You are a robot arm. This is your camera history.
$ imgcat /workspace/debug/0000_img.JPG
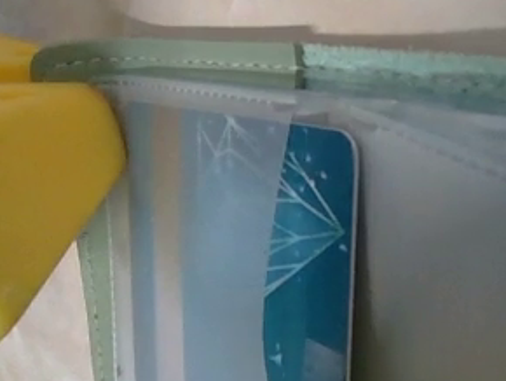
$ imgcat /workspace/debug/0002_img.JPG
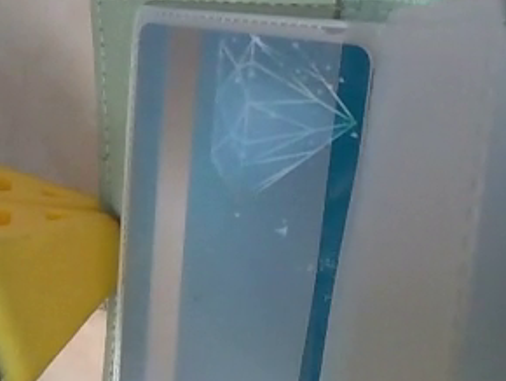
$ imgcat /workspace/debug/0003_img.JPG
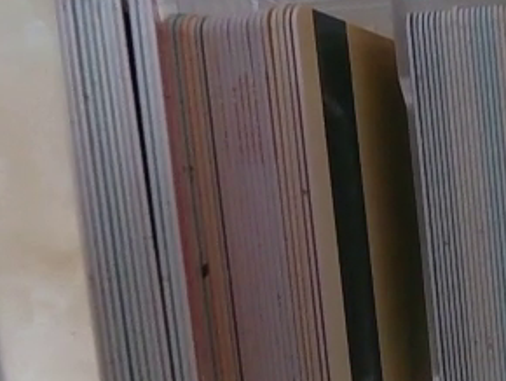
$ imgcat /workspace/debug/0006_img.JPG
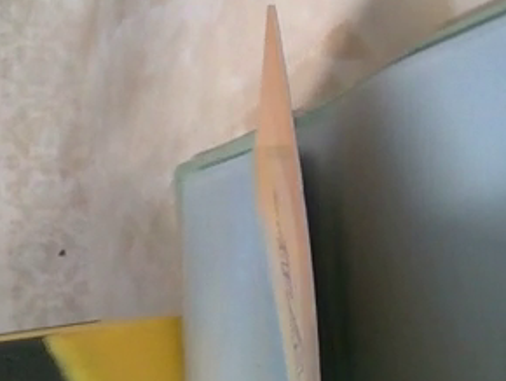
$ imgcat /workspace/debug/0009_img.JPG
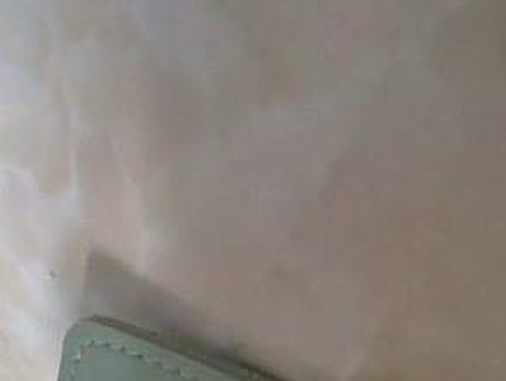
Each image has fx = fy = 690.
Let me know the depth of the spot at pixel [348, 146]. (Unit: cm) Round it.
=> 7 cm from the camera.
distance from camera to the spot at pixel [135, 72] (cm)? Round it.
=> It's roughly 8 cm from the lens.
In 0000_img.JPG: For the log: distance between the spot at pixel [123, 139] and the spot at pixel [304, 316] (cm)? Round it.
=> 5 cm or so.
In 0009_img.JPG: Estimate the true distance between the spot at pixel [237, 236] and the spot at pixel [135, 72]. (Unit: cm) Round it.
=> 2 cm
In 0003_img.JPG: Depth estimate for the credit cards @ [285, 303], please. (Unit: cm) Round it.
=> 9 cm or so.
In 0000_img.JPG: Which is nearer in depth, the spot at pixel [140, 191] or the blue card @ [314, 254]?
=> Looks like the blue card @ [314, 254].
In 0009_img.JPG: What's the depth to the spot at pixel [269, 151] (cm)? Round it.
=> Its depth is about 8 cm.
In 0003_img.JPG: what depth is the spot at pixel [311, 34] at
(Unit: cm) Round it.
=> I'd say 9 cm.
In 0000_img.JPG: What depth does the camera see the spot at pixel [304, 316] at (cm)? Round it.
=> Maybe 9 cm.
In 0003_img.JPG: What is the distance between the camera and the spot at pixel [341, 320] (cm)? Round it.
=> 9 cm, roughly.
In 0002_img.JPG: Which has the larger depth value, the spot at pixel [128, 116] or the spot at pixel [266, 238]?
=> The spot at pixel [128, 116] sits farther back.
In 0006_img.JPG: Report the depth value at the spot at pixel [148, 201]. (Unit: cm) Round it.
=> Estimated at 22 cm.
